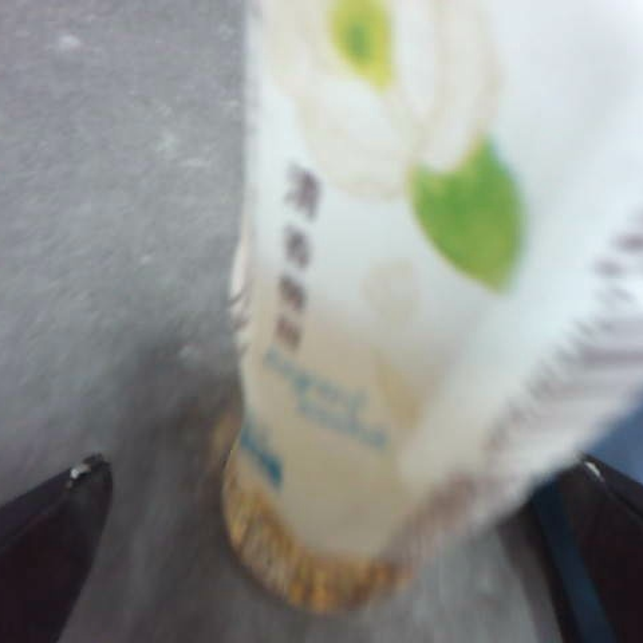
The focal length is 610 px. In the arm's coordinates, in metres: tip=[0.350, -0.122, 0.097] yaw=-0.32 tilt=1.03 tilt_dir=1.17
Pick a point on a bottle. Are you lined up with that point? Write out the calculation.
Bottle: at (436, 308)
Going straight down, the gripper lands at: (309, 574)
Error right in the picture ≈ 0.001 m
Error up in the picture ≈ -0.011 m, ignoring height (the point only appears above the landing spot because of the viewpoint)
Picture right, in the arm's axes = (cos(yaw), sin(yaw)) = (cos(-0.32), sin(-0.32)) = (0.949, -0.315)
Picture up, in the arm's axes = (-sin(yaw), cos(yaw)) = (0.315, 0.949)
Move = error right × picture right + error up × picture up = 0.001 × (0.949, -0.315) + (-0.011) × (0.315, 0.949) = (-0.003, -0.011) m
Target = tip + move = (0.350, -0.122) + (-0.003, -0.011) = (0.347, -0.133) m
Length of the move = √((-0.003)² + (-0.011)²) = 0.011 m
Lined up (within 0.02 m)? 0.011 < 0.02, so yes
